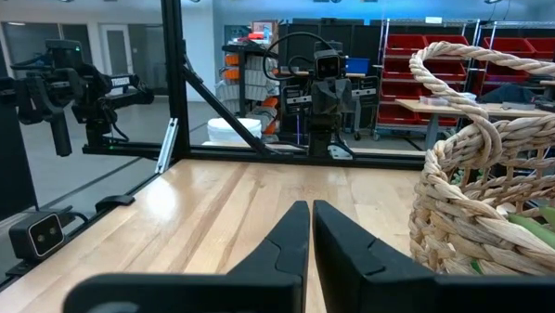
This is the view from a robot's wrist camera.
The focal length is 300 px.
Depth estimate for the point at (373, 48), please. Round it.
13 feet
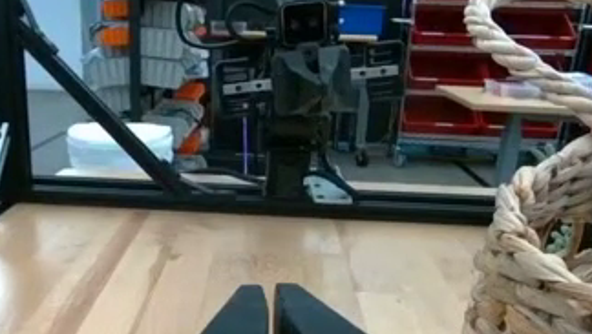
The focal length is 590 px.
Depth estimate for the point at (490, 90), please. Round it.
9 feet
